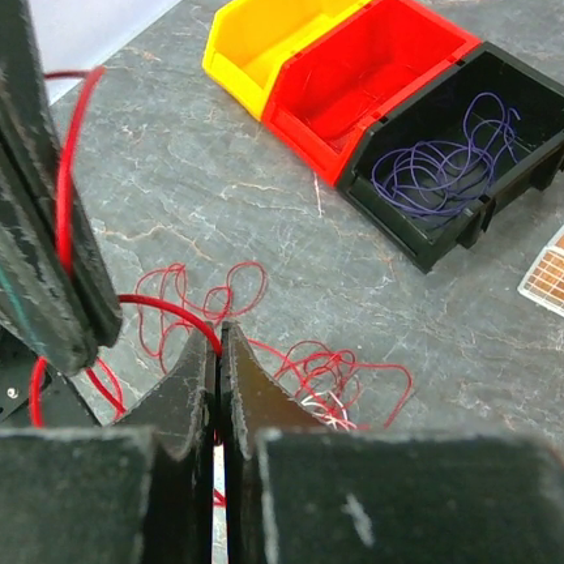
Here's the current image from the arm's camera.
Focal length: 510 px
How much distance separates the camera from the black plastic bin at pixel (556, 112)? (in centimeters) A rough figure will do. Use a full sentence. From where the picture was taken, the black plastic bin at pixel (556, 112) is about 42cm away.
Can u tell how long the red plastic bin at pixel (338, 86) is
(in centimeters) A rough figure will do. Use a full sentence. End to end, the red plastic bin at pixel (338, 86) spans about 18cm.
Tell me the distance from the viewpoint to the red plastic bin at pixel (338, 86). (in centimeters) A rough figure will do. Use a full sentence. Along the camera's viewing axis, the red plastic bin at pixel (338, 86) is 56cm out.
